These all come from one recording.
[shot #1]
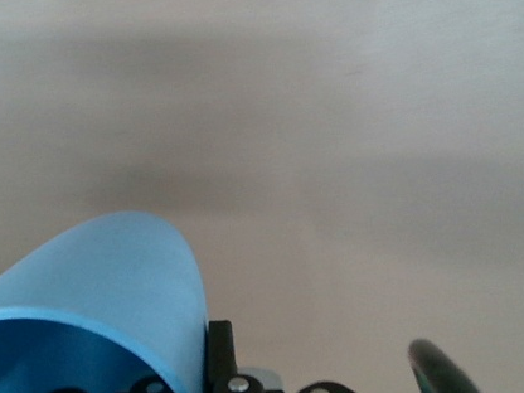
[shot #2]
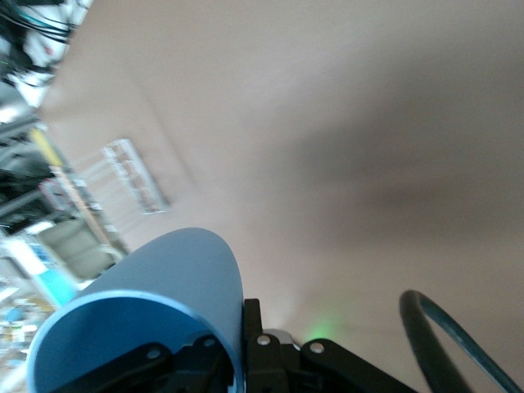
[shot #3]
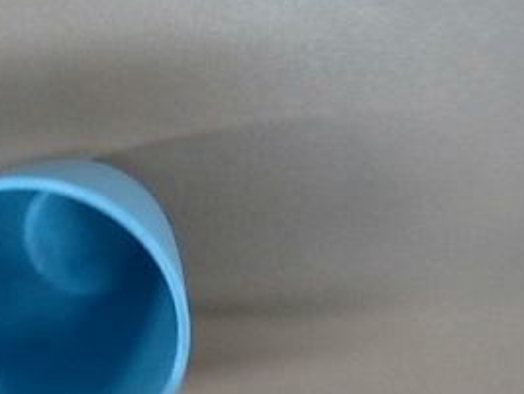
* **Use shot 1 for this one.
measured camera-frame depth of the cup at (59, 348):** 0.181 m.
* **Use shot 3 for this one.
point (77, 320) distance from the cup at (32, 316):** 0.016 m.
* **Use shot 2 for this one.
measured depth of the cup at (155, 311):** 0.190 m.
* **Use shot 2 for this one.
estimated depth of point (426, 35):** 0.345 m.
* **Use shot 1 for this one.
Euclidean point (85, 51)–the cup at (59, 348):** 0.217 m.
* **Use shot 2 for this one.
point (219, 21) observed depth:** 0.489 m.
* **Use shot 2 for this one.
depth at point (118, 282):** 0.116 m.
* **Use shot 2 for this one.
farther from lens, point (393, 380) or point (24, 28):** Point (24, 28).
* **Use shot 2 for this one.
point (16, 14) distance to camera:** 0.766 m.
